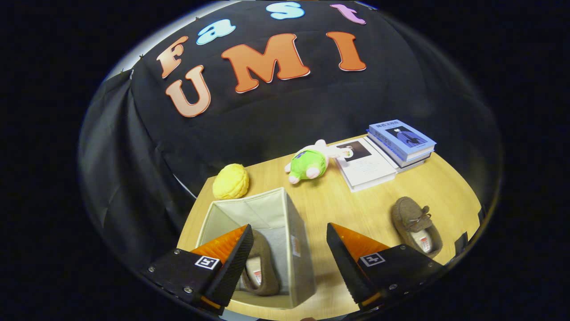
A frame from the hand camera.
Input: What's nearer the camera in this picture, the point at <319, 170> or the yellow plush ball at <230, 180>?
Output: the point at <319, 170>
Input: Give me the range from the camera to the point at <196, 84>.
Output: 53 centimetres
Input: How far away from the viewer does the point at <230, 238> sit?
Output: 11 centimetres
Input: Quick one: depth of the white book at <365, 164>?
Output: 44 centimetres
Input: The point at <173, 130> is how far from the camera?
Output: 67 centimetres
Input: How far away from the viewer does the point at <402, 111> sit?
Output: 63 centimetres
